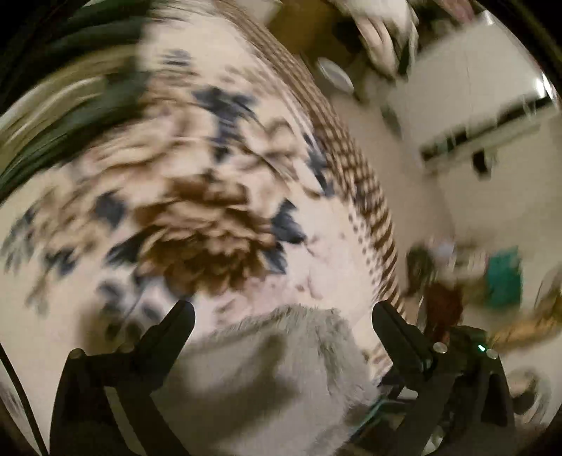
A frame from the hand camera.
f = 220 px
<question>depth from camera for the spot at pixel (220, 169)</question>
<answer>274 mm</answer>
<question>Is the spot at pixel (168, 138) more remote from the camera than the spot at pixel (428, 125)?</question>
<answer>no</answer>
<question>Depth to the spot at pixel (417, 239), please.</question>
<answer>1563 mm</answer>
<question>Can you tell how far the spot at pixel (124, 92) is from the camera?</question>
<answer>180 mm</answer>
